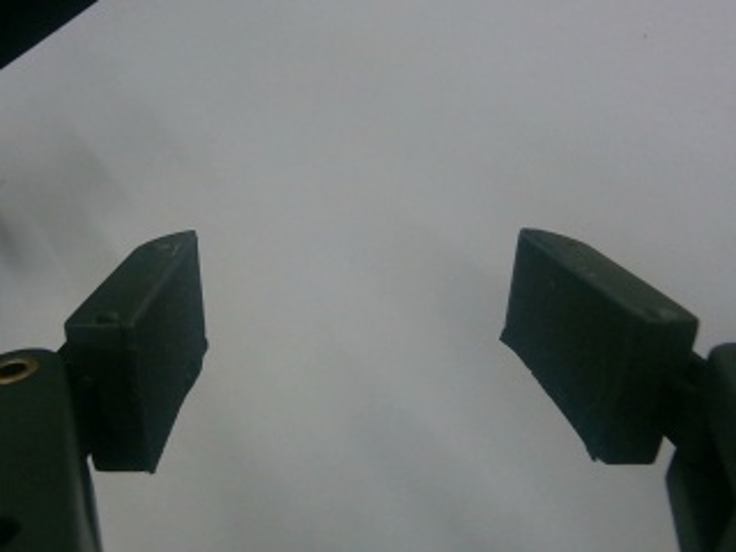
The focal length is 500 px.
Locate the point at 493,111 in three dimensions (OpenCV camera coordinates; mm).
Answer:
(66, -88, 273)

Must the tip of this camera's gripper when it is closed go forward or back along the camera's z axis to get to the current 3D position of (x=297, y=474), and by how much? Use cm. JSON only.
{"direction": "forward", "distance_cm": 8.4}

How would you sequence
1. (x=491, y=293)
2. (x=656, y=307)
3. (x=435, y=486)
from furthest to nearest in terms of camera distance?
1. (x=491, y=293)
2. (x=435, y=486)
3. (x=656, y=307)

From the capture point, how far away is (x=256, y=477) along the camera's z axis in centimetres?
19.9

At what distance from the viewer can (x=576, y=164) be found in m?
0.245

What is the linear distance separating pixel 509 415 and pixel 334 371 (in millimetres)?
72

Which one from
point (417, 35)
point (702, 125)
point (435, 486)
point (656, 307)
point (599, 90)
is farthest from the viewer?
point (417, 35)

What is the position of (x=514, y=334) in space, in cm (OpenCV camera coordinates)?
(3.3, 1.3, 11.7)

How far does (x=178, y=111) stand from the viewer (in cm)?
33.6

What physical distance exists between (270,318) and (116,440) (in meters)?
0.162

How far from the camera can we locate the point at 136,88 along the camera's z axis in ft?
1.196

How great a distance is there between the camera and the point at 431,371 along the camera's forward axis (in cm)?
20.8

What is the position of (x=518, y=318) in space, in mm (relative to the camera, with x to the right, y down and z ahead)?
(33, 9, 113)

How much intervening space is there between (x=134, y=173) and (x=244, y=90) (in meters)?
0.092

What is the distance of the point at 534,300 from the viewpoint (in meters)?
0.104

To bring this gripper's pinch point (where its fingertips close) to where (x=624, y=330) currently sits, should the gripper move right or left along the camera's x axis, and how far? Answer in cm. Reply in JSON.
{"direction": "right", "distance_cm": 4.1}

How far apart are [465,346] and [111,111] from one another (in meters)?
0.313

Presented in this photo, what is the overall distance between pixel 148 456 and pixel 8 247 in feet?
1.012

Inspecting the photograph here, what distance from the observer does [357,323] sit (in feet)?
0.738

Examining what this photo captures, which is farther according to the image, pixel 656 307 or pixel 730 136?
pixel 730 136

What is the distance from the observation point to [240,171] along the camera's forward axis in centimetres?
29.2

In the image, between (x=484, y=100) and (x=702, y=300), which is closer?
(x=702, y=300)

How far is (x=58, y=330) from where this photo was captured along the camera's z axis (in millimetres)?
259

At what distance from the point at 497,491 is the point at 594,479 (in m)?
0.032

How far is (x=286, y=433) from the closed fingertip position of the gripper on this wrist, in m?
0.114

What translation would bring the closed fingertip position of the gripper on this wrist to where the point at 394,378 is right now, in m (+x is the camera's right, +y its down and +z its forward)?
(0.012, 0.034, 0.096)

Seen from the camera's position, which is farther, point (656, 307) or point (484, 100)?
point (484, 100)
